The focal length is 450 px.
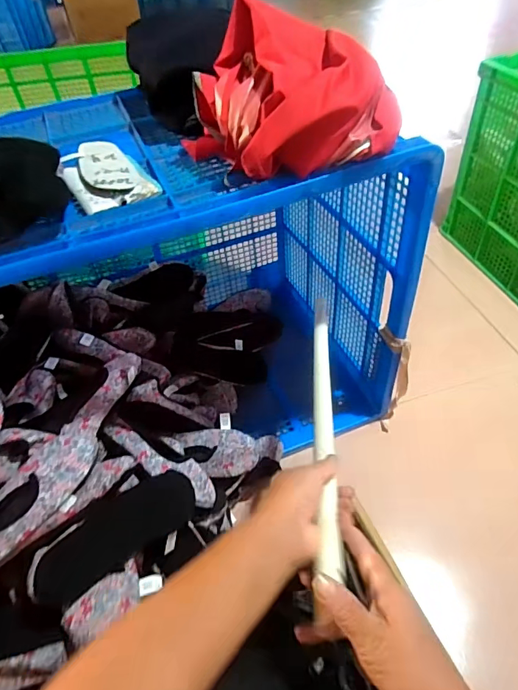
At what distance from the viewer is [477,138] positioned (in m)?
1.328

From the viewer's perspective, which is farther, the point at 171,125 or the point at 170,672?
the point at 171,125

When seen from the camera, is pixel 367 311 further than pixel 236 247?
No

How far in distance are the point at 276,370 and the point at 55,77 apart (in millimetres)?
1366

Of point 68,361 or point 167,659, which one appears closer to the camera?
point 167,659

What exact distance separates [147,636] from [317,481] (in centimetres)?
19.3

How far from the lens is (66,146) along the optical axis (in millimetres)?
779

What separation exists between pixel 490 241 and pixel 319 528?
1240mm

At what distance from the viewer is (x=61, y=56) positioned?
1601 mm

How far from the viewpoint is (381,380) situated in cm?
99.4

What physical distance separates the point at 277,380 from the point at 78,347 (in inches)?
18.69

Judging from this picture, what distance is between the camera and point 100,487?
56.7cm

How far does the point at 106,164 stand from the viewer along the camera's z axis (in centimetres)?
65.7

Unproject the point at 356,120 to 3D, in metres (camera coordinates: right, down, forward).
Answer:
(0.119, -0.274, 0.545)

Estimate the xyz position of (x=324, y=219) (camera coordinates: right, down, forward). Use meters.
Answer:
(0.149, -0.286, 1.019)

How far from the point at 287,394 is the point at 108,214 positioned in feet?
2.151

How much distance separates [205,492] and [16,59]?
169.4cm

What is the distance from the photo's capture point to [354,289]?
3.284ft

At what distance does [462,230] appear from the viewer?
4.856 ft

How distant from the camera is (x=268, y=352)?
45.72 inches

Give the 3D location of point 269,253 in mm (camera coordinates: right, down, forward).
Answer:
(29, -268, 1309)

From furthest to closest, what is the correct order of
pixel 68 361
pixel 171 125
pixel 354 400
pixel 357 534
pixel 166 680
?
1. pixel 354 400
2. pixel 68 361
3. pixel 171 125
4. pixel 357 534
5. pixel 166 680

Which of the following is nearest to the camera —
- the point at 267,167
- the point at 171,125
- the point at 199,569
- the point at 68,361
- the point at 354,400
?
the point at 199,569
